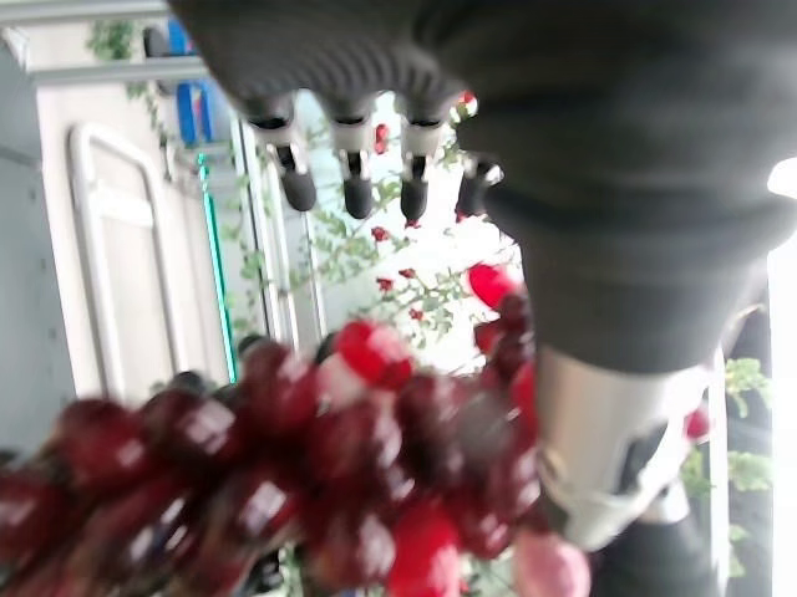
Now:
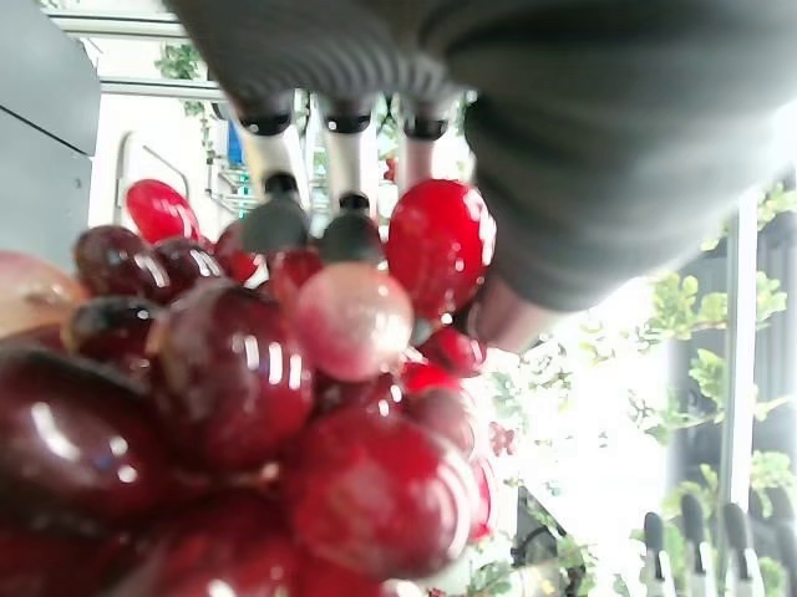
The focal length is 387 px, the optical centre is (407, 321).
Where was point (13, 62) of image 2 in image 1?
out of view
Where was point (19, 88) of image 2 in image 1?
out of view
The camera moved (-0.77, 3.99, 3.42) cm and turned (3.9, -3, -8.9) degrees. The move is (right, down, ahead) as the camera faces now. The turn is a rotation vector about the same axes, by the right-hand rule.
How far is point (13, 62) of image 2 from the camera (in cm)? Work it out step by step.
In image 1: out of view, so can't triangulate
Depth ≈ 41.2 cm
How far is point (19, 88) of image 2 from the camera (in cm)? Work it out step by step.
In image 1: out of view, so can't triangulate
Depth ≈ 42.5 cm
